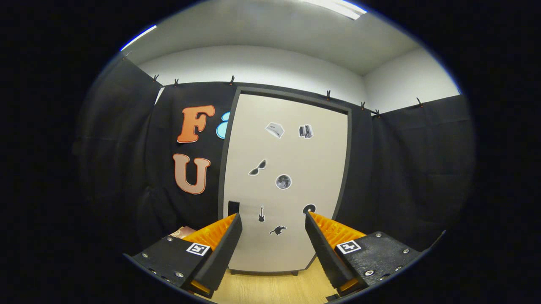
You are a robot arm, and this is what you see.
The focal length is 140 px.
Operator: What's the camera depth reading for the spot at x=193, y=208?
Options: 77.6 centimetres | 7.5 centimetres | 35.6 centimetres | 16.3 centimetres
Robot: 77.6 centimetres
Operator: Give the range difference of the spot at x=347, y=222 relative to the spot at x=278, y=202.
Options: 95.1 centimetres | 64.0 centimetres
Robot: 64.0 centimetres
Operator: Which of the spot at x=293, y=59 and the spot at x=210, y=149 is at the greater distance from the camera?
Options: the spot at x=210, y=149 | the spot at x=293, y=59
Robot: the spot at x=293, y=59
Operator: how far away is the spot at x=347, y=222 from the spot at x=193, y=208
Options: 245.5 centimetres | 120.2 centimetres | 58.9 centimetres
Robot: 120.2 centimetres
